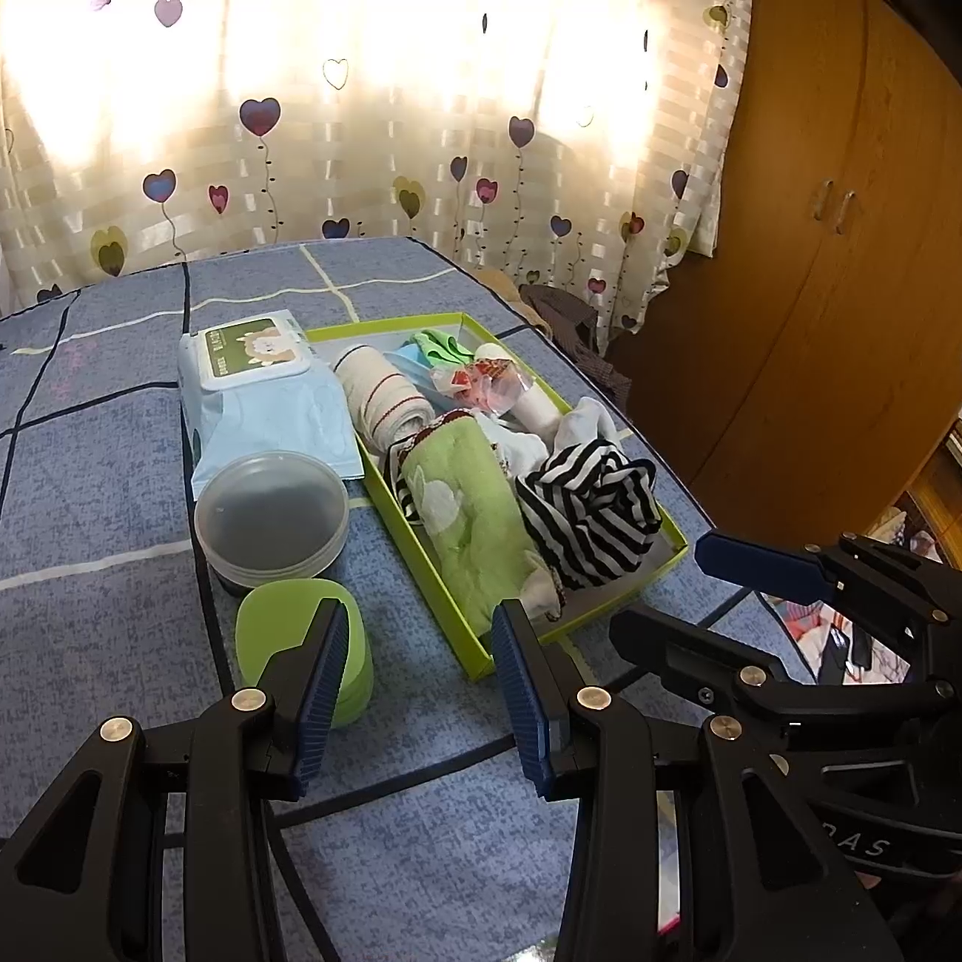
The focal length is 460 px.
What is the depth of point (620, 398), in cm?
89.1
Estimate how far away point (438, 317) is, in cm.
38.6
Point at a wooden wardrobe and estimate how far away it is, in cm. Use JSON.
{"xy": [795, 368], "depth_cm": 65.4}
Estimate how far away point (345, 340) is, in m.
0.358
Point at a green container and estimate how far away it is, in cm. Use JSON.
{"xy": [277, 613], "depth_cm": 16.0}
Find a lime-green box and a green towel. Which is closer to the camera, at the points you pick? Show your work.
Lime-green box: pixel (400, 328), depth ≈ 37.7 cm
Green towel: pixel (470, 512), depth ≈ 21.2 cm
Compare the depths: 21.2 < 37.7
Closer to the camera: green towel
